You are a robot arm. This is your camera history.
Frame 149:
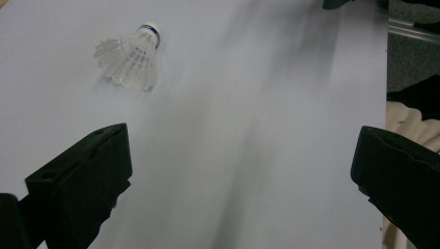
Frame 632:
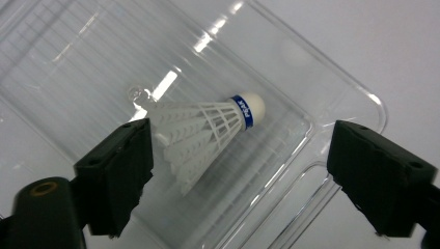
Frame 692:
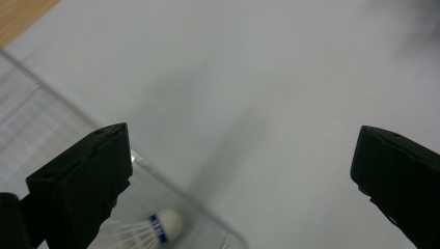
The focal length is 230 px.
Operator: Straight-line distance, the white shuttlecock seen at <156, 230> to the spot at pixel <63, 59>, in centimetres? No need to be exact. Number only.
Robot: 20
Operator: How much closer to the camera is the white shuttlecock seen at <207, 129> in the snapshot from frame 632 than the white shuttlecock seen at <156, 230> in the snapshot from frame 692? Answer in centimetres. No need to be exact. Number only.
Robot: 5
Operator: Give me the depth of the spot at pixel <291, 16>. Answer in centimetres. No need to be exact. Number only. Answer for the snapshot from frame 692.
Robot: 28
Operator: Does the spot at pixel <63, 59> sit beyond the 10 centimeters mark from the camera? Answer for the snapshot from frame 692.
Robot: Yes
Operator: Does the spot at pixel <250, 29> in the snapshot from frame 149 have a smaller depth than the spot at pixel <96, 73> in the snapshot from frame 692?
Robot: No
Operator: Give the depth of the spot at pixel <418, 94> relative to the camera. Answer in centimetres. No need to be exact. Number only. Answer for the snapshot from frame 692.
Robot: 26
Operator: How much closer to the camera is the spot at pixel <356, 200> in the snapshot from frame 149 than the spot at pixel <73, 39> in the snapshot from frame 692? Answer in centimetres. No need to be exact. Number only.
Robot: 5
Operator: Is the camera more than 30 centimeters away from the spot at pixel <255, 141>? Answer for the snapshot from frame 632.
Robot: No
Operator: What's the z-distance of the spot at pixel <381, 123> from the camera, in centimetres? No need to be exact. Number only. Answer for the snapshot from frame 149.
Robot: 23
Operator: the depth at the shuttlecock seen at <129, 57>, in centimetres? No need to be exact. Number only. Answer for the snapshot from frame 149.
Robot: 26
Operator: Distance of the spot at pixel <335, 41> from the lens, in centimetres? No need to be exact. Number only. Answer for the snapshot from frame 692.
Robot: 27
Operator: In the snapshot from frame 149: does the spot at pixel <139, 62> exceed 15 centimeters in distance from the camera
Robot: Yes
